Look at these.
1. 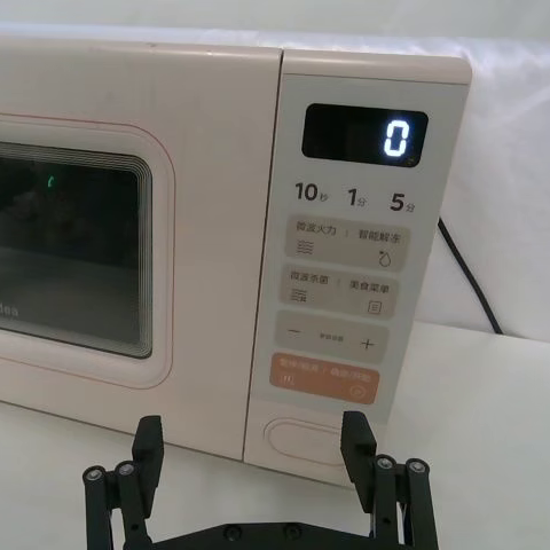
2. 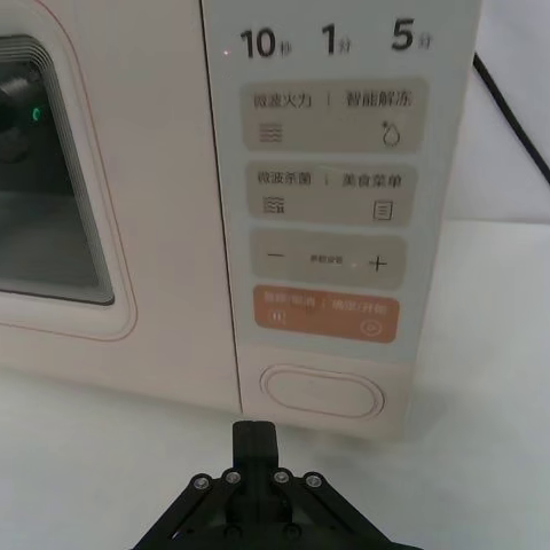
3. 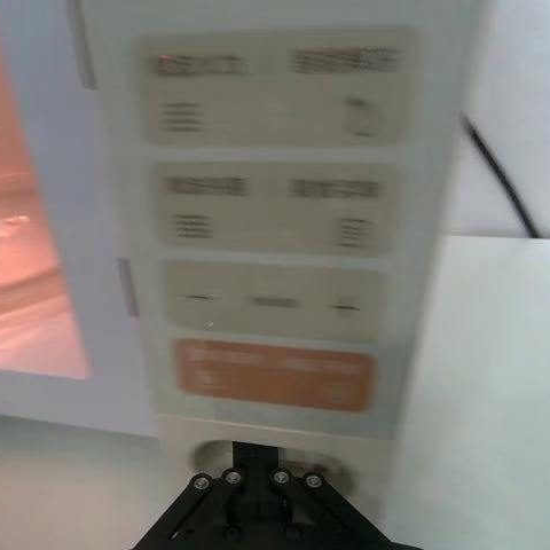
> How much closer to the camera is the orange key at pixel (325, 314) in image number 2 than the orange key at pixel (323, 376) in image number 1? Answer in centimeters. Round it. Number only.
6
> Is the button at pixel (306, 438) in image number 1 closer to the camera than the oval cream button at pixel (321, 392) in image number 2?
no
